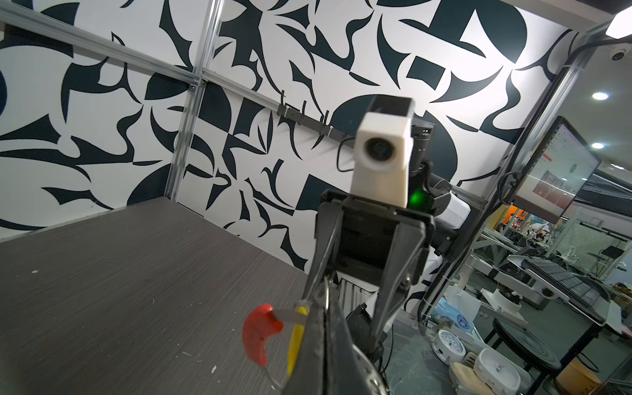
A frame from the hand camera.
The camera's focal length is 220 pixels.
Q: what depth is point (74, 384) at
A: I'd say 31.8 cm.
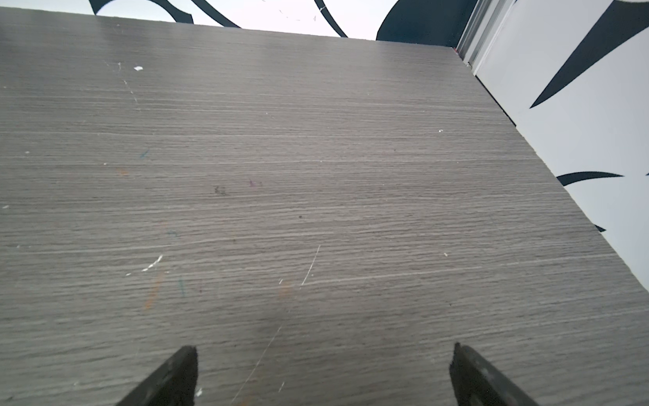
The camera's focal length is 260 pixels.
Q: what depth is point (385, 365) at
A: I'd say 13.7 cm.
